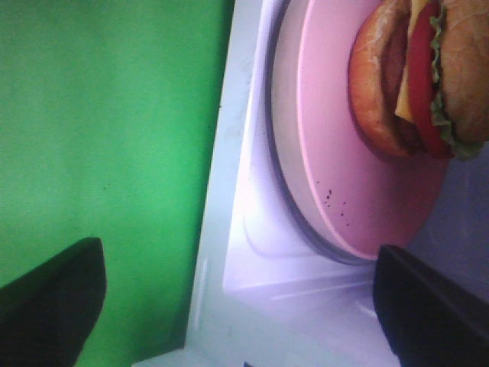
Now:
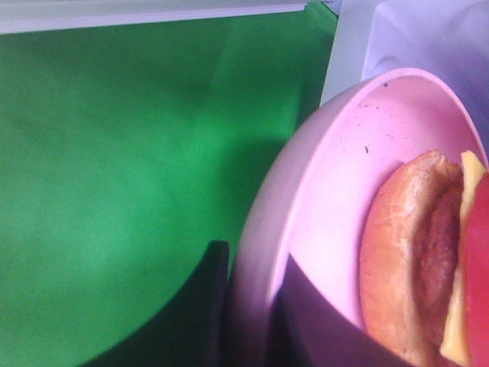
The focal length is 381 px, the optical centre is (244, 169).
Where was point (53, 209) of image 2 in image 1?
out of view
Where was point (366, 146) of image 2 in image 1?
out of view
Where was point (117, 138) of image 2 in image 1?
out of view
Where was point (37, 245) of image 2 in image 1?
out of view
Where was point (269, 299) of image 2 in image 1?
moved
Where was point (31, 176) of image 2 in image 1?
out of view
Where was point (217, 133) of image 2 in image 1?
out of view
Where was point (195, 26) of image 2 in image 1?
out of view
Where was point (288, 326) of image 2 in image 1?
on the gripper
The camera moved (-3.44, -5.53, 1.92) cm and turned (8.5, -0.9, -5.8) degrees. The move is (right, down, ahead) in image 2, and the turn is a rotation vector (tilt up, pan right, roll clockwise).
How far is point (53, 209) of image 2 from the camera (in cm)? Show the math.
In image 1: out of view, so can't triangulate
Depth by eye ≈ 16.0 cm
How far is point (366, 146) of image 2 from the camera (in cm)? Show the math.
In image 1: out of view, so can't triangulate
Depth by eye ≈ 16.7 cm
